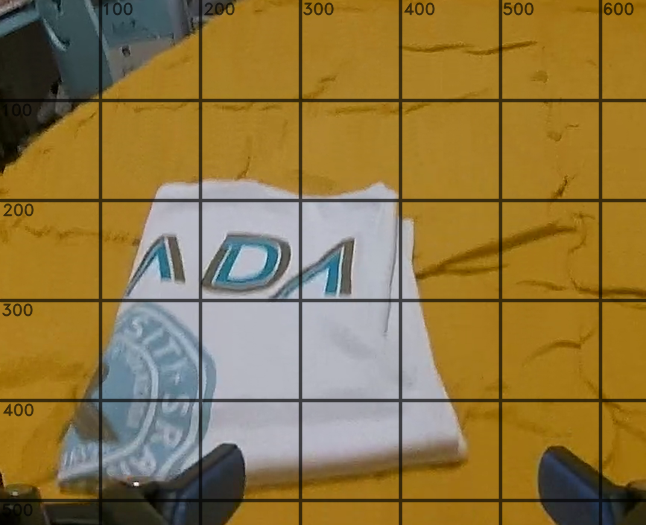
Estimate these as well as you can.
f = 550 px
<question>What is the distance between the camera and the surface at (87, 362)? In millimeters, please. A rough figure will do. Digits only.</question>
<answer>443</answer>
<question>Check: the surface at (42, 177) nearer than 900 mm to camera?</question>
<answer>yes</answer>
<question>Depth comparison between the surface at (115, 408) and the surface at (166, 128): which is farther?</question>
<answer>surface at (166, 128)</answer>
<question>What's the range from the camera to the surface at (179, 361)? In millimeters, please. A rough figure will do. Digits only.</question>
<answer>413</answer>
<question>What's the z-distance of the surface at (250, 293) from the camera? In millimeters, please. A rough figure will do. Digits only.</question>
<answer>468</answer>
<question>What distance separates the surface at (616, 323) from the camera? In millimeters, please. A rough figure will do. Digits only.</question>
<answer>423</answer>
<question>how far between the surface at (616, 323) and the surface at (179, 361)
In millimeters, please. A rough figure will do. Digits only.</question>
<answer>353</answer>
